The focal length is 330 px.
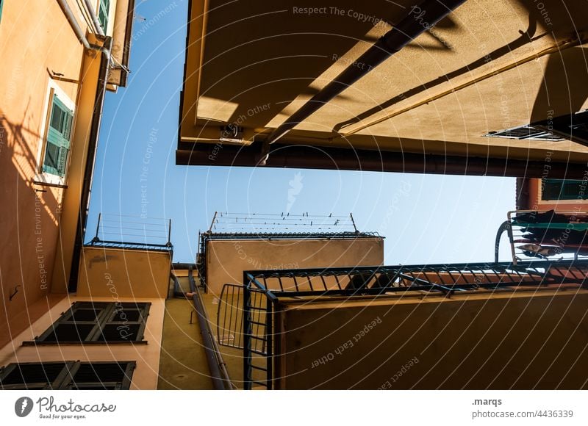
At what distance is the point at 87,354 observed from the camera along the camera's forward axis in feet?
16.7

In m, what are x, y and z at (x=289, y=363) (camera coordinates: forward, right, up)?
(2.83, -0.03, -1.29)

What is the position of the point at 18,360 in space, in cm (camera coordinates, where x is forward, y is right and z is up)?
(459, -382, -206)

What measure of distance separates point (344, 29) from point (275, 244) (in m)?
8.37

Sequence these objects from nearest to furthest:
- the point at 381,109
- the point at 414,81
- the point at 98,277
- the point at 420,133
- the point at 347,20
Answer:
the point at 347,20 → the point at 414,81 → the point at 381,109 → the point at 420,133 → the point at 98,277

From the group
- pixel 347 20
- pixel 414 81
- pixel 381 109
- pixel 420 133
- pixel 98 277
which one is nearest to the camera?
pixel 347 20

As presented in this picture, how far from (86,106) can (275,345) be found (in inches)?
296

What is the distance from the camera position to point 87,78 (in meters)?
7.56

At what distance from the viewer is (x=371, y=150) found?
22.3ft

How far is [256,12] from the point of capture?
2.65 metres

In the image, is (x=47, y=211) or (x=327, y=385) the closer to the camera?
(x=327, y=385)

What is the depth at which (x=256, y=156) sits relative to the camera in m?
5.82

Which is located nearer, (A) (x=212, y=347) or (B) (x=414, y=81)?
(B) (x=414, y=81)

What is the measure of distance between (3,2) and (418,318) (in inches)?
224

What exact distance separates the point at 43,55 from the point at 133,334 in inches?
190

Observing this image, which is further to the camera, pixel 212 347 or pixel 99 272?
pixel 99 272

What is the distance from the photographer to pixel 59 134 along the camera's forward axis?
6391 mm

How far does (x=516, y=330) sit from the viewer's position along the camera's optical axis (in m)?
3.49

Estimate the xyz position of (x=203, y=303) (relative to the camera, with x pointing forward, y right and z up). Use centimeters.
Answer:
(803, -220, -220)

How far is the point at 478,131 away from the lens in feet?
19.5

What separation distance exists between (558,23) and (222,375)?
18.0ft

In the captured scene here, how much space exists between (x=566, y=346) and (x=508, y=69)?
308cm

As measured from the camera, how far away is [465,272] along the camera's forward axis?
5859 mm
